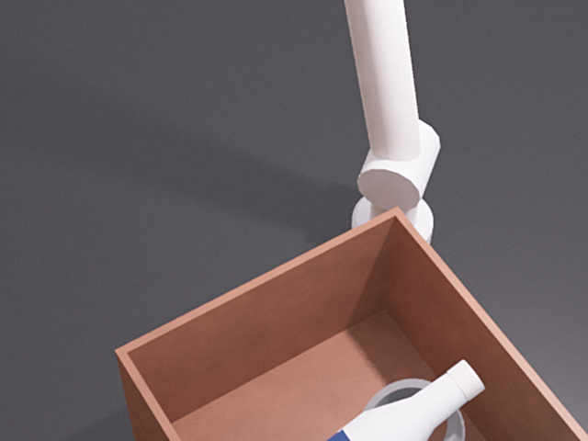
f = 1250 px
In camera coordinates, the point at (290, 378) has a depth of 1.27 m.
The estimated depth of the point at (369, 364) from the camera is 1.28 m.
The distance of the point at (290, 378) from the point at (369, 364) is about 0.08 m.
